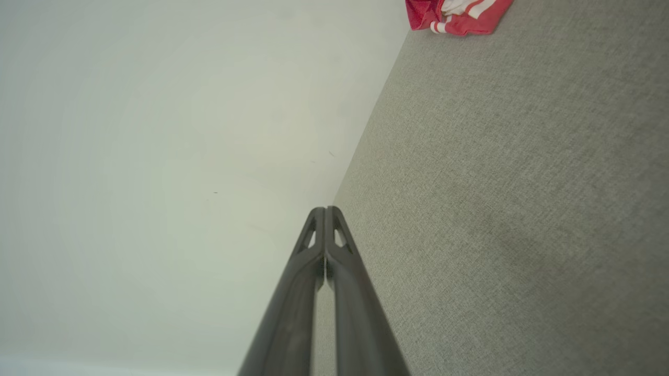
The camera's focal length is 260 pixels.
### Range to the spot at pixel x=426, y=258? Give it in centimeters.
21.5 centimeters

### Measure the spot at pixel x=107, y=178 to the spot at pixel x=190, y=216, straight line. Give it in centimeters.
19.2 centimeters

### depth of the spot at pixel x=354, y=62
Give it in centimeters.
52.5 centimeters

### What distance separates the spot at pixel x=490, y=119 from the spot at pixel x=142, y=22? Give it in centimeters.
56.3 centimeters

### From the camera, how far is the spot at pixel x=490, y=119? Give it in centimeters.
18.9 centimeters

### Tell me the distance from the camera to the spot at pixel x=107, y=178. Give it in centimeters.
52.8 centimeters

